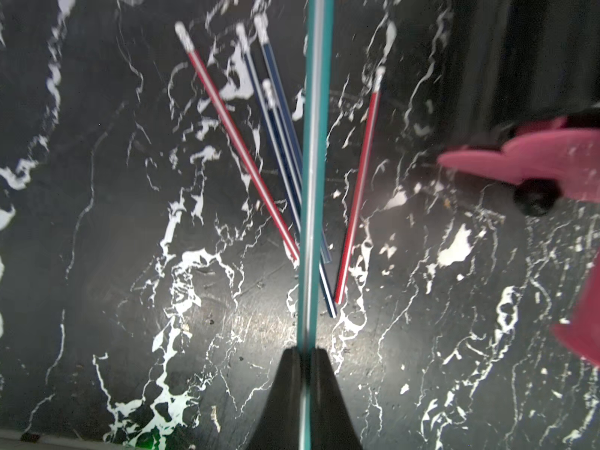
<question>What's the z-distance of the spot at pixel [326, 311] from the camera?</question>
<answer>The camera is 21.9 cm from the spot at pixel [326, 311].</answer>
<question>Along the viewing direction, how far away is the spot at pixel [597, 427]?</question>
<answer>Its depth is about 26.7 cm.</answer>
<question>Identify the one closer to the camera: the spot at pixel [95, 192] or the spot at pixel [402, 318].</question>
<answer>The spot at pixel [95, 192] sits closer.</answer>
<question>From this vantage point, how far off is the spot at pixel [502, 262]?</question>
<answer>Roughly 23.7 cm.</answer>
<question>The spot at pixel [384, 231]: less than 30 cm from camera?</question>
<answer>yes</answer>
